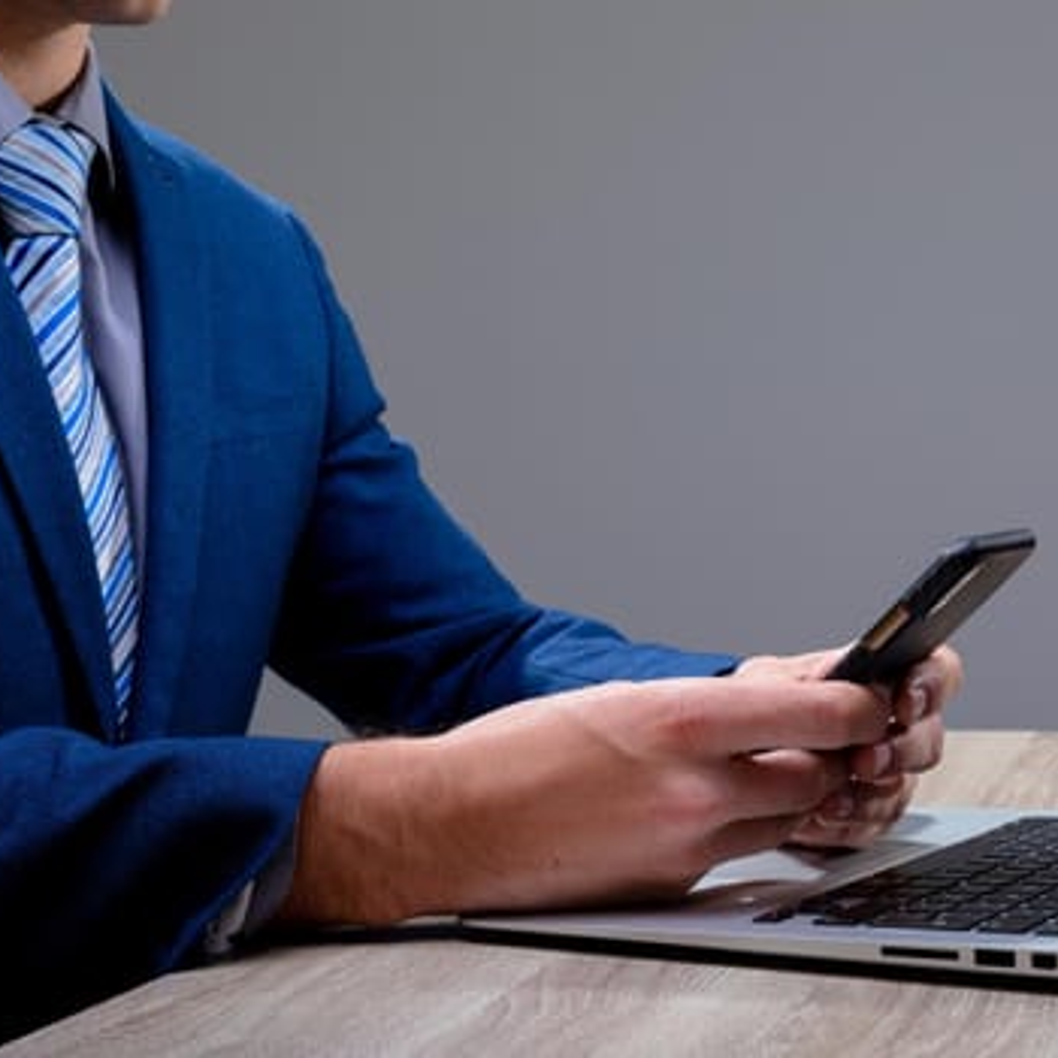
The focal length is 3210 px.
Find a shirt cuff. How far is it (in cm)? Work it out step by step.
Pixel: (255, 902)
Edges: (210, 953), (297, 832)
Size in the image = √((297 − 210)² + (953 − 832)²) = 149 px
Real size ≈ 4.9 cm
Depth = focal length × real size ÷ size in the image = 3210 × 4.9 ÷ 149 = 105.6 cm
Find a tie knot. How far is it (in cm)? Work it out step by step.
Pixel: (40, 179)
Edges: (34, 234), (46, 119)
Size in the image = √((46 − 34)² + (234 − 119)²) = 116 px
Real size ≈ 4.6 cm
Depth = focal length × real size ÷ size in the image = 3210 × 4.6 ÷ 116 = 127.3 cm
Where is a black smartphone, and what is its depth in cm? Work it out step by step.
Pixel: (935, 606)
Edges: (829, 678), (1029, 530)
Size in the image = √((1029 − 829)² + (678 − 530)²) = 249 px
Real size ≈ 8.0 cm
Depth = focal length × real size ÷ size in the image = 3210 × 8.0 ÷ 249 = 103.1 cm
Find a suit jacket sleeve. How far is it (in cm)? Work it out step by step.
Pixel: (421, 590)
Edges: (300, 234), (524, 693)
Size in the image = √((524 − 300)² + (693 − 234)²) = 511 px
Real size ≈ 23.3 cm
Depth = focal length × real size ÷ size in the image = 3210 × 23.3 ÷ 511 = 146.4 cm
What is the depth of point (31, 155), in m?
1.288
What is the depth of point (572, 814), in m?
1.032
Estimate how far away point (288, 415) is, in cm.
138.4
